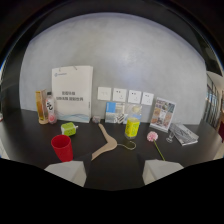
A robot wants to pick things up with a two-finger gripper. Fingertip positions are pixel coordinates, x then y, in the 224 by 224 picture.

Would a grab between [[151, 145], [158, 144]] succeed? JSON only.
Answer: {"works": true}

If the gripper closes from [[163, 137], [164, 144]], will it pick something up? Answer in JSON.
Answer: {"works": false, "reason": "misses"}

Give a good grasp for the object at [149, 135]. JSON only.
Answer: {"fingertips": [[147, 134], [158, 143]]}

